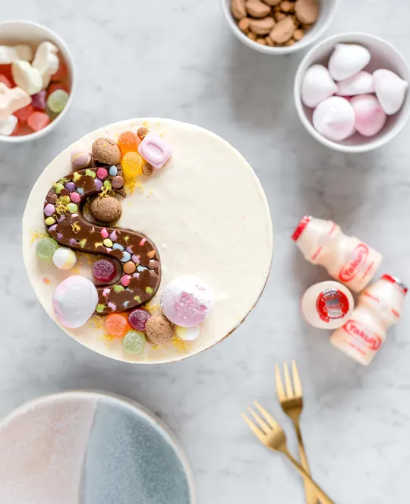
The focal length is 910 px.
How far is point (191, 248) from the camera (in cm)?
67.5
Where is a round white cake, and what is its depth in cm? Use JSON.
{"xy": [180, 228], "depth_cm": 67.5}
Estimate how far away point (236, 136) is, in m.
0.76
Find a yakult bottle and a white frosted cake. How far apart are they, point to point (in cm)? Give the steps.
Yakult bottle: at (337, 252), depth: about 73.3 cm
White frosted cake: at (148, 239), depth: about 67.0 cm
Gap in the image plane: about 14.9 cm
Depth gap = 73.3 - 67.0 = 6.3 cm
Straight-line distance = sqrt(gap in the image plane^2 + depth gap^2) = sqrt(14.9^2 + 6.3^2) = 16.2 cm
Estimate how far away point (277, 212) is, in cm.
76.1
